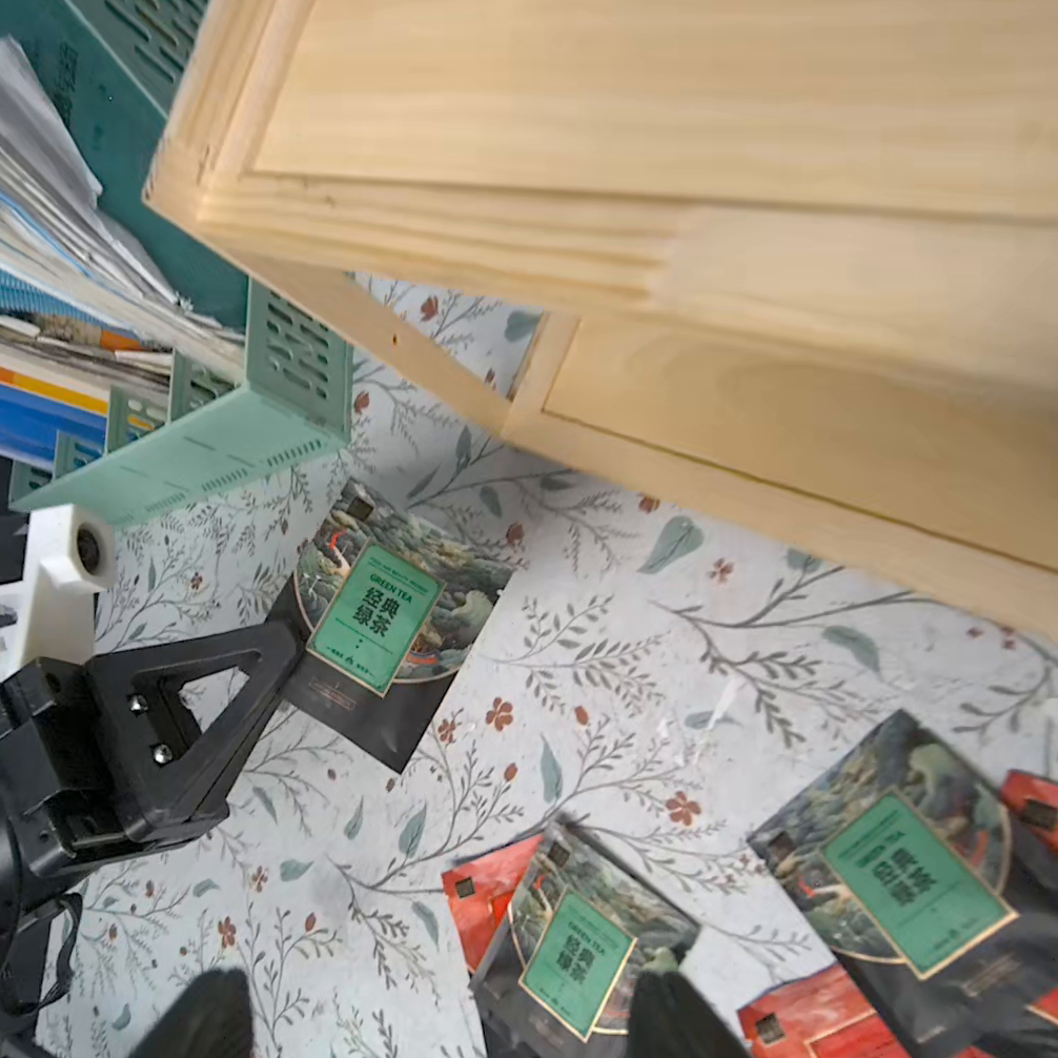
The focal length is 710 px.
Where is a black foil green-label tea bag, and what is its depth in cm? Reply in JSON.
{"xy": [956, 917], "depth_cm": 24.8}
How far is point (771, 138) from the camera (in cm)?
11.9
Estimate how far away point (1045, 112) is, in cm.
9.6
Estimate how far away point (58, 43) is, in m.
0.35
